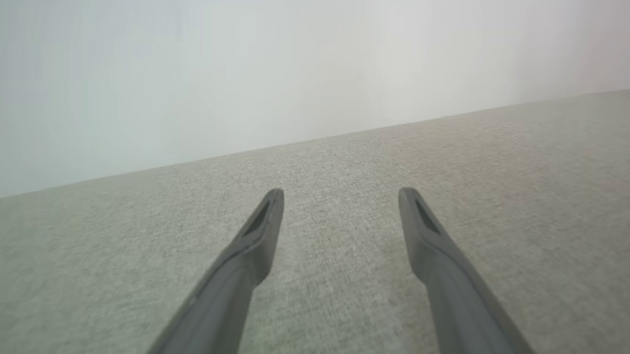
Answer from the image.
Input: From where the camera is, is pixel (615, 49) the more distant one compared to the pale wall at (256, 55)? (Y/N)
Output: Y
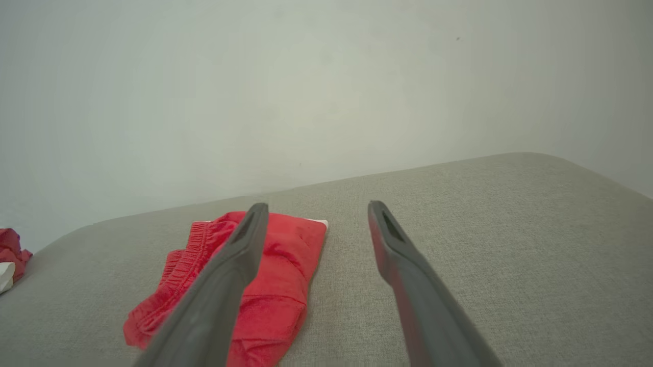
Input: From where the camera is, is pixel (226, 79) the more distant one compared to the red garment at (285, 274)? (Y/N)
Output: Y
